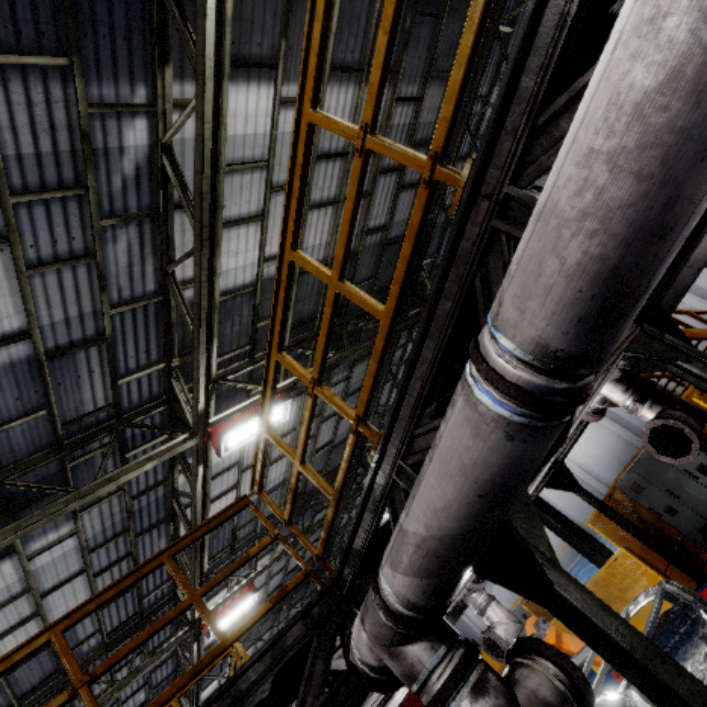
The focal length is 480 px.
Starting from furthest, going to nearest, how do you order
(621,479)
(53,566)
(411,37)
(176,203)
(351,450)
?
1. (621,479)
2. (53,566)
3. (411,37)
4. (176,203)
5. (351,450)

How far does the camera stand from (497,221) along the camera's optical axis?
2.33m

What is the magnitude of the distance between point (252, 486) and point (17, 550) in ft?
19.0

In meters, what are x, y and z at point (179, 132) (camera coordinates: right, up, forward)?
(-2.35, 3.00, 6.30)

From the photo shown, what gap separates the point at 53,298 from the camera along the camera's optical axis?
20.9 ft

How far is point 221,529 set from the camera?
1372 centimetres

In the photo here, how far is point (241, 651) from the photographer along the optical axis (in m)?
7.87

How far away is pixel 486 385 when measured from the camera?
213 centimetres

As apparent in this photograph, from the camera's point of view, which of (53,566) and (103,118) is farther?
(53,566)

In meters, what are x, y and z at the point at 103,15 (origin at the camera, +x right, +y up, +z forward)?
(-2.70, 3.65, 4.94)

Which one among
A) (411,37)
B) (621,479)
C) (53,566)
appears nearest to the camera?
(411,37)

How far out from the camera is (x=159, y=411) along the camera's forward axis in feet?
29.1

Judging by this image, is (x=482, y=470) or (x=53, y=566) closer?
(x=482, y=470)

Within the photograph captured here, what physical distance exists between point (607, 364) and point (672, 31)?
431 cm

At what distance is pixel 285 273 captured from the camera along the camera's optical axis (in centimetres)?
371

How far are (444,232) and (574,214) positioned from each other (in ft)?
41.0

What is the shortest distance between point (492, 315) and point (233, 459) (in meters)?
11.0

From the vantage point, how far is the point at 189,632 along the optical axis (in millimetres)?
13062

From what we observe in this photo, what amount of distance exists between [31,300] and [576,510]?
32416mm

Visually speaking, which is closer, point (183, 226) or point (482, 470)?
point (482, 470)

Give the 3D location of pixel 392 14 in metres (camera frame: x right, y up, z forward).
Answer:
(0.20, 1.73, 2.37)

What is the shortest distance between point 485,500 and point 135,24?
20.0 ft

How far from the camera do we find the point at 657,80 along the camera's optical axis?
1.32 metres
